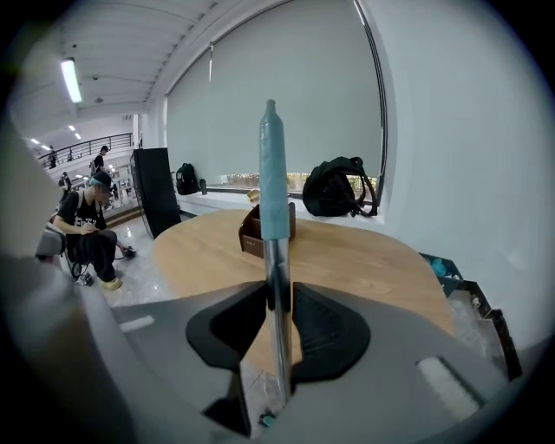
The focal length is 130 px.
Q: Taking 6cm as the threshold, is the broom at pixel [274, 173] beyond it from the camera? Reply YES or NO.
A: YES
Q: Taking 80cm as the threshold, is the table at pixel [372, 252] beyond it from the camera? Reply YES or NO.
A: NO
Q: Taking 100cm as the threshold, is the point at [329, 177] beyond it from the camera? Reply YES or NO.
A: NO
